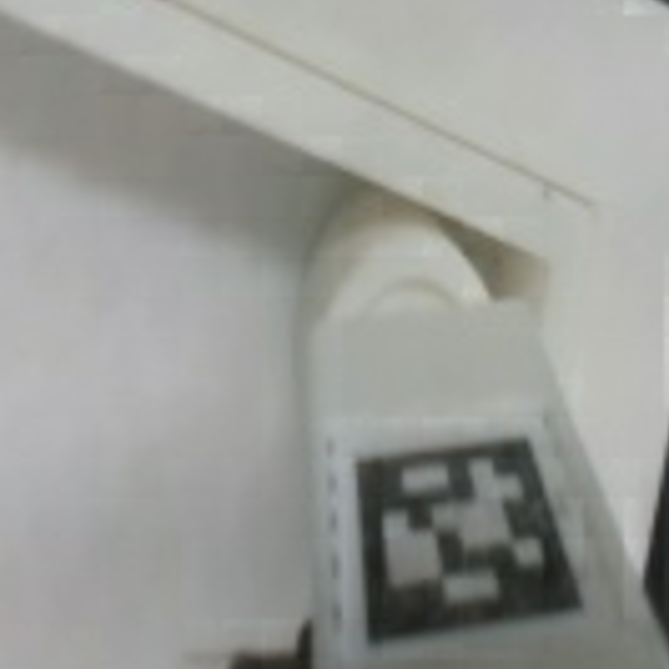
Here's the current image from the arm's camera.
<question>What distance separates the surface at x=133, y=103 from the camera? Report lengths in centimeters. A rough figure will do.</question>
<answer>14</answer>
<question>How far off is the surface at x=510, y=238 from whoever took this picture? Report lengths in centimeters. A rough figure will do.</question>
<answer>12</answer>
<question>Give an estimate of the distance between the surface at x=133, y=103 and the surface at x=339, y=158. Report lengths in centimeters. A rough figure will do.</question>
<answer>4</answer>
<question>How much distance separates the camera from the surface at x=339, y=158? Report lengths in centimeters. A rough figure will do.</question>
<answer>12</answer>
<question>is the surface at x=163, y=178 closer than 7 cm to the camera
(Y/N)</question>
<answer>N</answer>
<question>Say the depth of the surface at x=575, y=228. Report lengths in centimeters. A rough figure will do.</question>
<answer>13</answer>
